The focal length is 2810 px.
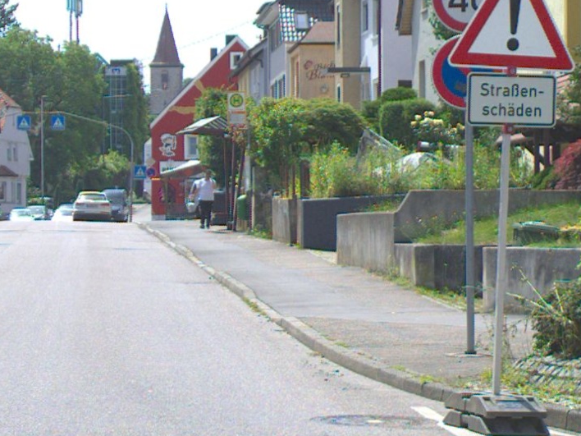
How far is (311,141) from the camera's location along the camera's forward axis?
6901 cm

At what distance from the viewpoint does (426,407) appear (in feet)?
61.1

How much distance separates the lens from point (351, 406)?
1879 centimetres

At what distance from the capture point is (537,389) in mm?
18435
